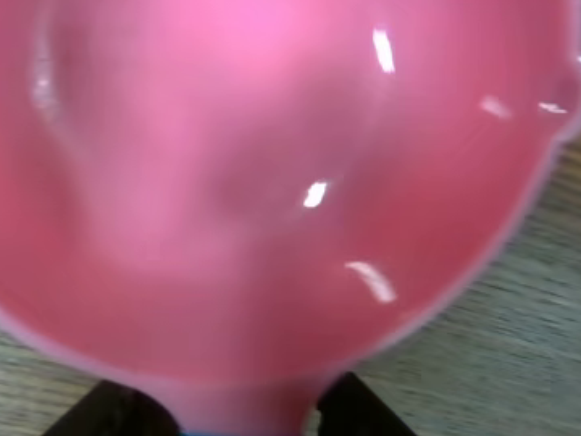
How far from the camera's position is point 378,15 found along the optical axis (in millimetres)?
92

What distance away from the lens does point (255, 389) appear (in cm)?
9.0

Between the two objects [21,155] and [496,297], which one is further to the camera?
[496,297]

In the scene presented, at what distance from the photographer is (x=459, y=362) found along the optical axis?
110 mm

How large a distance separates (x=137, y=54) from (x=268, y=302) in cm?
5.0

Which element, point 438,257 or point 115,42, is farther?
point 438,257

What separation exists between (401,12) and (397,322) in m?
0.058

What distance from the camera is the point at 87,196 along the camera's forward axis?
89 millimetres

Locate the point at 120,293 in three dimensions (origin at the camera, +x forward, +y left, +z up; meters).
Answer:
(0.092, 0.031, -0.014)

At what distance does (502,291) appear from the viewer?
108 mm

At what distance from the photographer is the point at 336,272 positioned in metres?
0.102

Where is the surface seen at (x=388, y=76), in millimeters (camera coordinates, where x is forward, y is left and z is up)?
(95, -17, 25)

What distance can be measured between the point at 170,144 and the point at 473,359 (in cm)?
7.4

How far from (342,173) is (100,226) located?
45 mm

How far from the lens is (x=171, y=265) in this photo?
9.4 cm

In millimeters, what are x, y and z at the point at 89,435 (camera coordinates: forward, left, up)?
(67, 27, -29)

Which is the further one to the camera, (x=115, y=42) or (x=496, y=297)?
(x=496, y=297)

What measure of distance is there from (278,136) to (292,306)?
0.032 metres

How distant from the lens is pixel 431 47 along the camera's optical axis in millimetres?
95

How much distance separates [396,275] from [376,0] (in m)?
0.050

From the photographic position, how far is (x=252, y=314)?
0.097 metres
